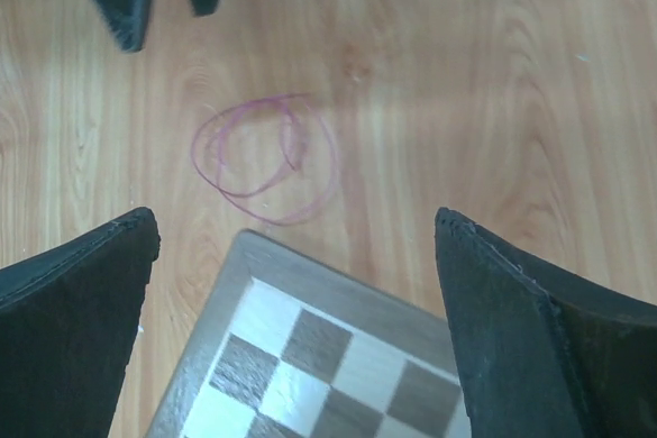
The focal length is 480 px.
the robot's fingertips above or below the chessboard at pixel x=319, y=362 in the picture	above
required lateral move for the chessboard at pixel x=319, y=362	right
